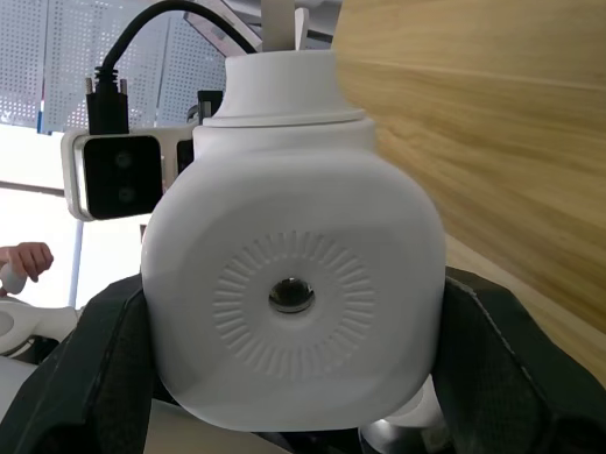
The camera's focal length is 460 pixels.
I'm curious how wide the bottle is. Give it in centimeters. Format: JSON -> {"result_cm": 5.5}
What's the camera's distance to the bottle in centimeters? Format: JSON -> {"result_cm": 8.2}
